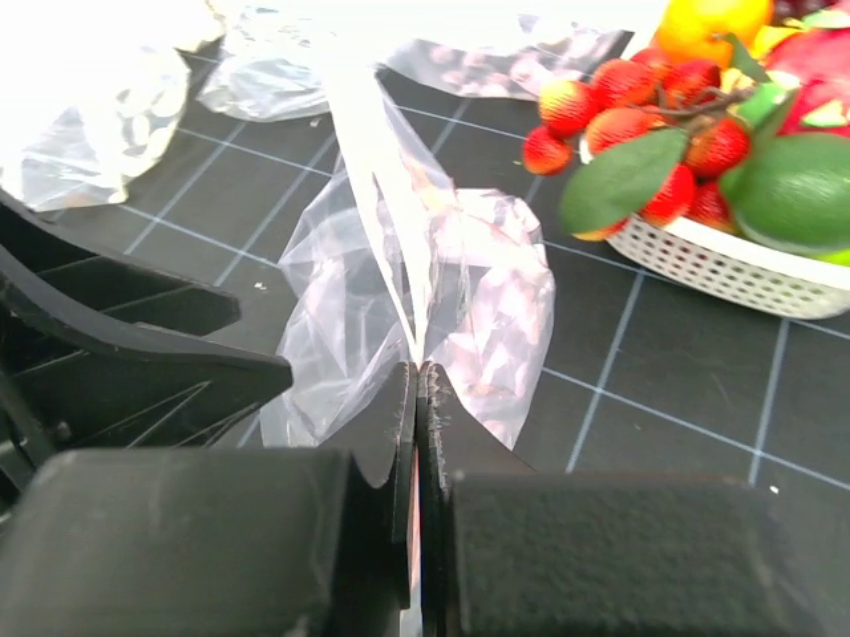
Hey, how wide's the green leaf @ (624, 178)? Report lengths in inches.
Roughly 1.5 inches
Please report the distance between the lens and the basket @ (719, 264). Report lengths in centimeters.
Roughly 33.8 centimeters
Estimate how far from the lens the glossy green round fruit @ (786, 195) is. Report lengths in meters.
Roughly 0.272 meters
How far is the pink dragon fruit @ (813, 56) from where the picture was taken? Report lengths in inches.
Roughly 11.8 inches
